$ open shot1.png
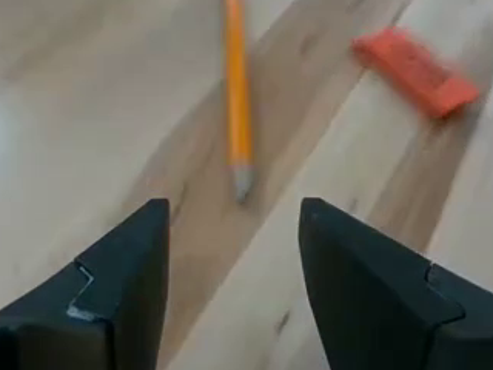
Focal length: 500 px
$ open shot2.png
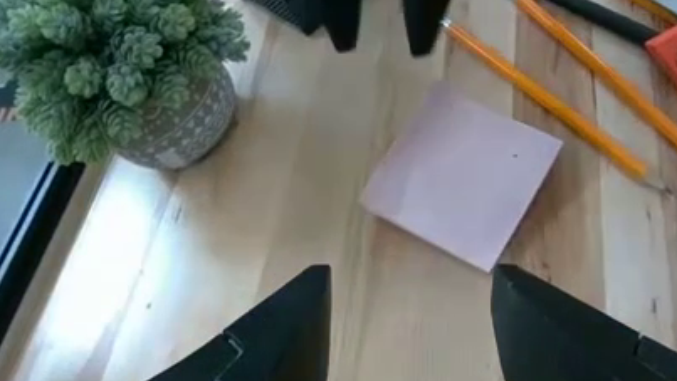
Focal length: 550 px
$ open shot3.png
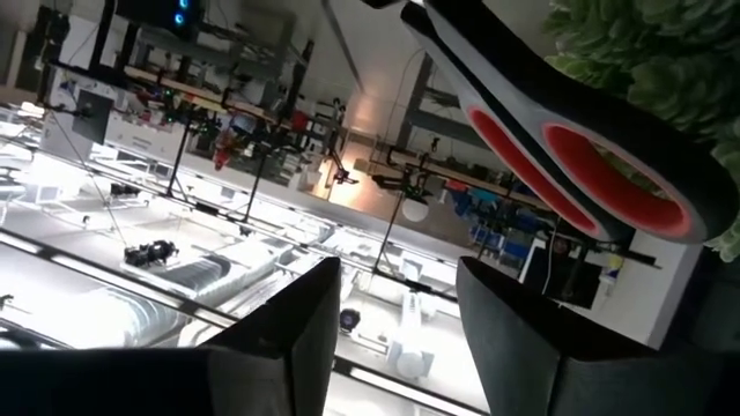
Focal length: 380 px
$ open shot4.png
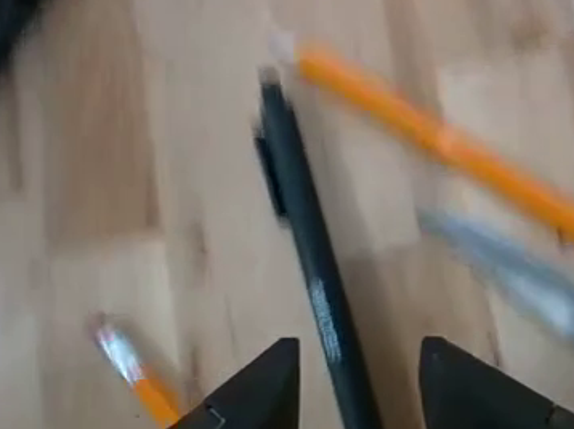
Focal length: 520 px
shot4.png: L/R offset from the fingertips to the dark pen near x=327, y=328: left 0.9 cm
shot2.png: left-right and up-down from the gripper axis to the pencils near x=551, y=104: right 8.6 cm and up 0.3 cm
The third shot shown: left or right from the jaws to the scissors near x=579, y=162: right
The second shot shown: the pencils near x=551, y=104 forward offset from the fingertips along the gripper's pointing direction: 19.9 cm
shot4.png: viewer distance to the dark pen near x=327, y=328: 14.1 cm
